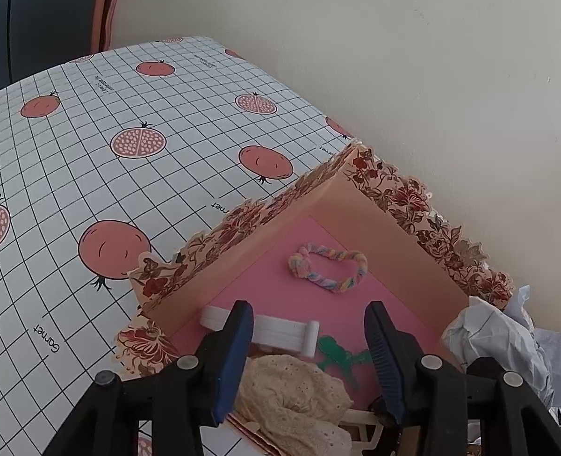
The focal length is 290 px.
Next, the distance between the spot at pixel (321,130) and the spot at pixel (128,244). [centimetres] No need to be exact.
Somewhere around 35 cm.
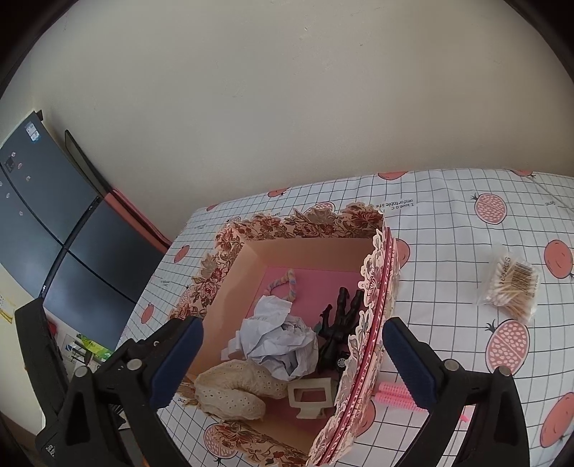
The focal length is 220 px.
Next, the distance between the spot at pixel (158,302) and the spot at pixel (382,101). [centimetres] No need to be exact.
Somewhere around 72 cm.
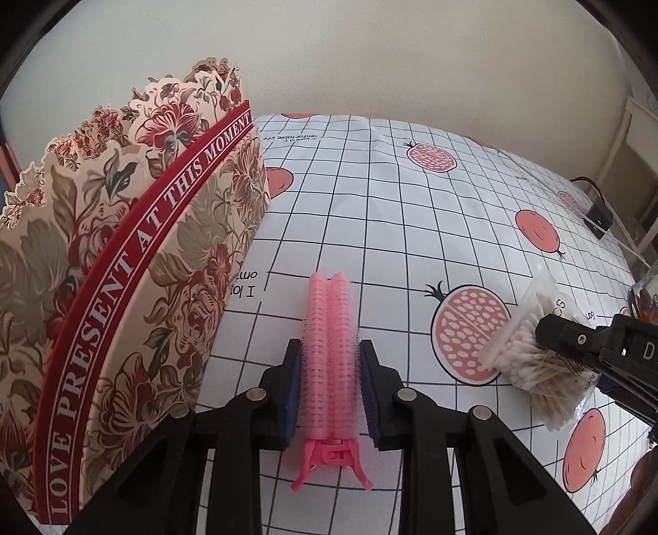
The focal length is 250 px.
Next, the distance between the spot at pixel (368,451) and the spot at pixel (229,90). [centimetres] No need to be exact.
Somewhere around 20 cm.
